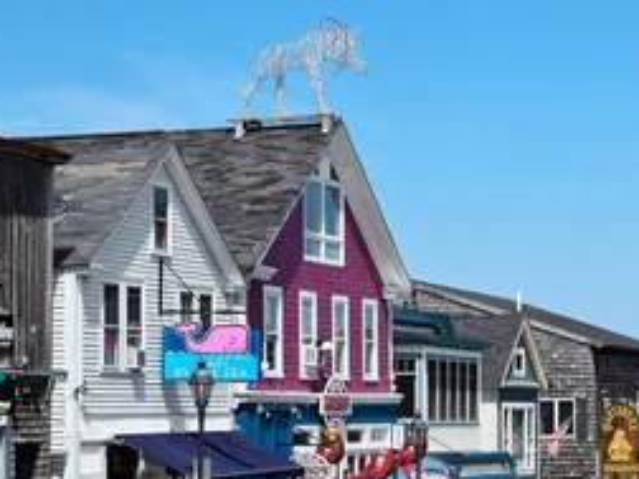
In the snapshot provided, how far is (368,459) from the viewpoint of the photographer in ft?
180

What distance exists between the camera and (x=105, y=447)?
40.3 meters

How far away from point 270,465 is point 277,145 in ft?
35.5

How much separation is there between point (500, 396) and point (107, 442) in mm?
27669

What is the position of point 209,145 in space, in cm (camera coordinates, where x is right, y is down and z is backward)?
(-288, -245, -5385)

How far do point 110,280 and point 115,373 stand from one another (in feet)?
6.17

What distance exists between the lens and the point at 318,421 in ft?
168

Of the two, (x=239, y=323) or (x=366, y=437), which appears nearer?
(x=239, y=323)

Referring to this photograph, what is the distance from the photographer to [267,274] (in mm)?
48541

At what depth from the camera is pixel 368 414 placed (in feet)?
181

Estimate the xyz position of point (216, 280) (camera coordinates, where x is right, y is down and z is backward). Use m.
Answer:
(-2.31, 0.91, -46.21)

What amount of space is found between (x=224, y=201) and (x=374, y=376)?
779 cm

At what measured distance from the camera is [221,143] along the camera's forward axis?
2114 inches

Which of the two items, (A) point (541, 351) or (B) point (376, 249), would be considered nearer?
(B) point (376, 249)

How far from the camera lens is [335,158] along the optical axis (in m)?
53.3

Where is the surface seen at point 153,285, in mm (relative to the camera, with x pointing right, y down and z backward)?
(-3470, 953, -42878)

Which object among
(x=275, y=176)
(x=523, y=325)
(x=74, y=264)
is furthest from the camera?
(x=523, y=325)

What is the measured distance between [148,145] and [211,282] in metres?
3.63

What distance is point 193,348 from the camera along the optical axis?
42.5m

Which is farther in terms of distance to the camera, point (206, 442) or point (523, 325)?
point (523, 325)

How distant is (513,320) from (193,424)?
2526cm

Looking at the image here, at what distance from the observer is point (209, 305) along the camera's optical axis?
4559 centimetres

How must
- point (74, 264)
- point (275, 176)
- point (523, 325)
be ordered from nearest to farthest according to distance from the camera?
point (74, 264), point (275, 176), point (523, 325)
